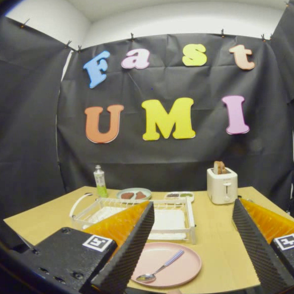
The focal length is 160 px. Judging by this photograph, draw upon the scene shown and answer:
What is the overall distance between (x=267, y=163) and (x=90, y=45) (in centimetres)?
197.4

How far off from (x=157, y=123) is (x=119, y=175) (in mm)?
492

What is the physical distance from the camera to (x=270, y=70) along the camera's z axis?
2.772 ft

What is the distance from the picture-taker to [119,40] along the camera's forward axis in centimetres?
114.1

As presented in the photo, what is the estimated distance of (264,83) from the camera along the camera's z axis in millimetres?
873

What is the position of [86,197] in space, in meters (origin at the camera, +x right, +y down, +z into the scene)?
(-0.395, 0.349, 0.916)

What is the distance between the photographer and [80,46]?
1.236 m

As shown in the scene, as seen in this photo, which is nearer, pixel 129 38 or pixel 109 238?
pixel 109 238

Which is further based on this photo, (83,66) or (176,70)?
(83,66)

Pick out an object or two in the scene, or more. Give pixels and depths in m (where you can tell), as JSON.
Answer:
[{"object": "white wire dish rack", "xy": [170, 217]}, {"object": "wooden table", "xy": [220, 250], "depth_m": 0.334}, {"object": "spoon", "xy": [146, 278]}, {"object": "curved white handle", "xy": [73, 208], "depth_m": 0.508}, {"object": "white toaster", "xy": [222, 186], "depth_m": 0.665}, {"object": "pink plate", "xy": [180, 270]}]

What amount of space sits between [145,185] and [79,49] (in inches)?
61.42

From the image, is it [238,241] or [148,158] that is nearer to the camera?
[238,241]

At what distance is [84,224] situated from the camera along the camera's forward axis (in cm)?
45.7

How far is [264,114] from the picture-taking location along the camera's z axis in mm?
890

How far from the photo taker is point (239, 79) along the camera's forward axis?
939mm

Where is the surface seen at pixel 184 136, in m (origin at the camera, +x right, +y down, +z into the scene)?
(0.244, -0.081, 1.039)

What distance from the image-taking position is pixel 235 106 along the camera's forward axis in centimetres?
94.4

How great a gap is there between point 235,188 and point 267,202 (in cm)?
18.4
